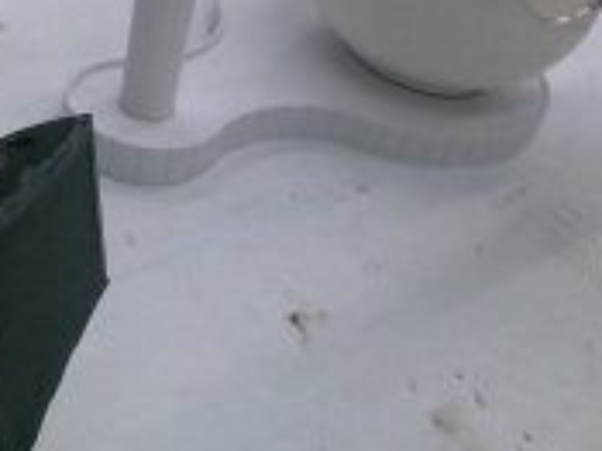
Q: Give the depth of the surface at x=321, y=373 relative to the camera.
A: 0.217m.
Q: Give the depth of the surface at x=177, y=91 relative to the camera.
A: 0.263m.
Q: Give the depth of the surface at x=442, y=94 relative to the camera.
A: 0.324m.
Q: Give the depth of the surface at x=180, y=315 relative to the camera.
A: 0.219m.
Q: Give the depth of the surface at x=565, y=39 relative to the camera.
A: 0.294m.
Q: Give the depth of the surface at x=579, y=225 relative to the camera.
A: 0.309m.
